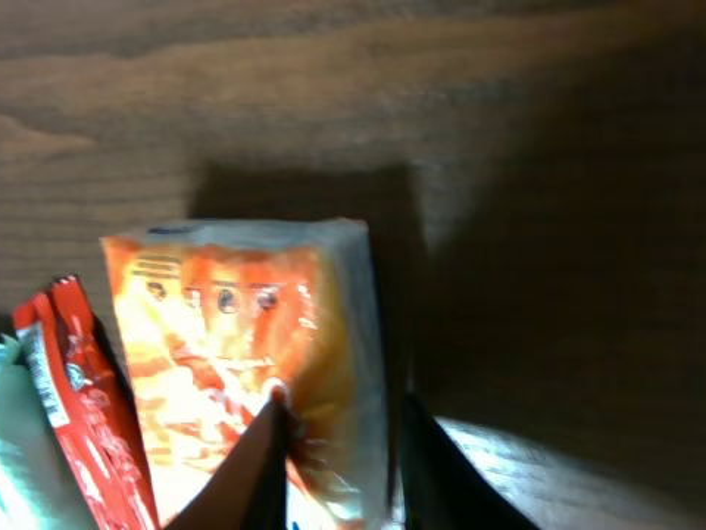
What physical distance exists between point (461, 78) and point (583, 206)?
3.0 cm

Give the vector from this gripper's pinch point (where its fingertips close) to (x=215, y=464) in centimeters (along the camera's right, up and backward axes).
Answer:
(-2.5, -0.9, -0.8)

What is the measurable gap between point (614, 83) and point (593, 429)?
0.198 feet

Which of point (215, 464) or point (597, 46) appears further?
point (215, 464)

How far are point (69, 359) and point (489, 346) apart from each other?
0.120 meters

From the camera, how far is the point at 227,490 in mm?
61

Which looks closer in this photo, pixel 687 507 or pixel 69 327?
pixel 687 507

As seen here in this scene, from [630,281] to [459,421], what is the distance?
0.139 feet

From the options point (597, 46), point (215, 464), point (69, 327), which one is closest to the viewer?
point (597, 46)

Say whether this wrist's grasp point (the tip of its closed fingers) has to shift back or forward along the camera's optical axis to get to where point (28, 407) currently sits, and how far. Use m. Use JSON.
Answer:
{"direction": "forward", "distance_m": 0.048}

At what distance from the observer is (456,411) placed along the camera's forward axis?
3.92 inches

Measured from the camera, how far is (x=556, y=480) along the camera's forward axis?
0.310 ft

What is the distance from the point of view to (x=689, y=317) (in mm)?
80

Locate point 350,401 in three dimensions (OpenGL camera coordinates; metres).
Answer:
(-0.001, -0.026, -0.090)

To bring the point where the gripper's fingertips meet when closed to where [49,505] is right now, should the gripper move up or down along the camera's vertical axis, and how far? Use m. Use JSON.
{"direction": "down", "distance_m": 0.041}

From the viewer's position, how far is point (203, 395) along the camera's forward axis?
0.098m

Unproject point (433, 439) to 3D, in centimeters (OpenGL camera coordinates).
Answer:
(1.2, -2.7, -7.4)

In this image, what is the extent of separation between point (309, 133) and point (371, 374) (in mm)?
51

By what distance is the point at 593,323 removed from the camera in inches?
3.37

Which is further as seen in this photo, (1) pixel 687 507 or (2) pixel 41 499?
(2) pixel 41 499

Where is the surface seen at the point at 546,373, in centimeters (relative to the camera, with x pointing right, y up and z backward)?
(3.6, -2.0, -9.1)

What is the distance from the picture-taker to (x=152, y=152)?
117mm

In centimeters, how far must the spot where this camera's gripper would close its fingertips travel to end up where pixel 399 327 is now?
2.6

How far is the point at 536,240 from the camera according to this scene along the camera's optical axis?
0.086m

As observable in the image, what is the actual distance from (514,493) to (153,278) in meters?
0.085

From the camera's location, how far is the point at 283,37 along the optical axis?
9.6 centimetres

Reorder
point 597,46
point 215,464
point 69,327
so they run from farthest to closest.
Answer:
1. point 69,327
2. point 215,464
3. point 597,46
